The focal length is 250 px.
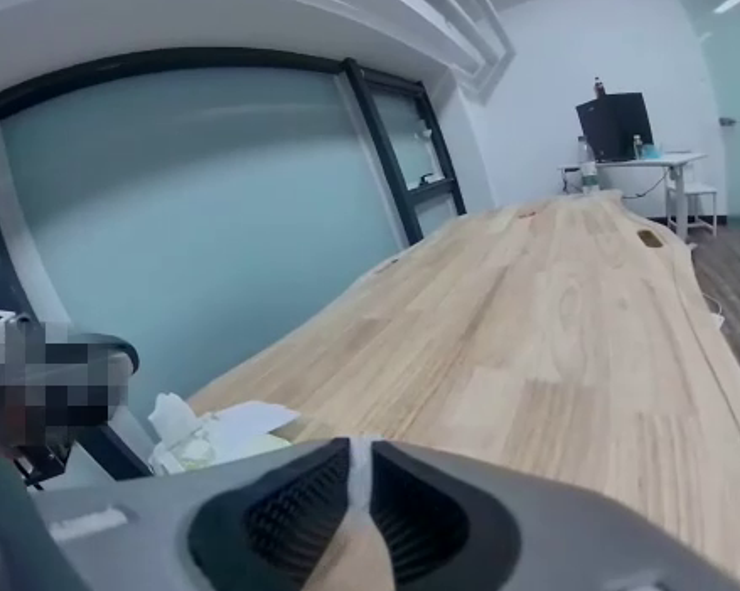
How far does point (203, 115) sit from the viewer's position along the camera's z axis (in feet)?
2.492

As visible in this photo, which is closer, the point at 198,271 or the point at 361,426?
the point at 361,426

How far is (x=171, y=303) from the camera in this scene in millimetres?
683

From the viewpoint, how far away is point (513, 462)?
154 mm

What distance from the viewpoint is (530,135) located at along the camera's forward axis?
8.206ft

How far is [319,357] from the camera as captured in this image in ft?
1.362

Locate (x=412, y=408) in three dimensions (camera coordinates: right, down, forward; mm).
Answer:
(44, 115, 245)

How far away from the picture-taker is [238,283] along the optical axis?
863mm

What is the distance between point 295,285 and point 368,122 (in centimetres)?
109.2

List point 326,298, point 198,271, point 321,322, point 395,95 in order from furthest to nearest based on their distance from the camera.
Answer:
point 395,95 → point 326,298 → point 198,271 → point 321,322

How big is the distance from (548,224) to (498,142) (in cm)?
289.9

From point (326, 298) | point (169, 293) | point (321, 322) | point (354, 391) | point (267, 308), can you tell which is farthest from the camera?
point (326, 298)

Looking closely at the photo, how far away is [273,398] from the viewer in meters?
0.342

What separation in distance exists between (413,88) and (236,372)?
8.036 ft

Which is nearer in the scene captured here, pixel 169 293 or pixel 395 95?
pixel 169 293

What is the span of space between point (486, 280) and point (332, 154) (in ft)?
3.731

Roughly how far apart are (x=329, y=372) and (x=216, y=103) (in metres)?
1.131

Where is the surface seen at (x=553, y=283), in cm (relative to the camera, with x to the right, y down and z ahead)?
(29.8, -2.3, 36.9)

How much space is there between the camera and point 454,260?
65.1 centimetres

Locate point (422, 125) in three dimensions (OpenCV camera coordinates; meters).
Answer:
(0.477, -1.532, 2.077)

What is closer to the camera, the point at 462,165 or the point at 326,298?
the point at 326,298

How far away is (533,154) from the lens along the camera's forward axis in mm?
2577

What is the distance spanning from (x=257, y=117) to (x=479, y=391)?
126.1cm
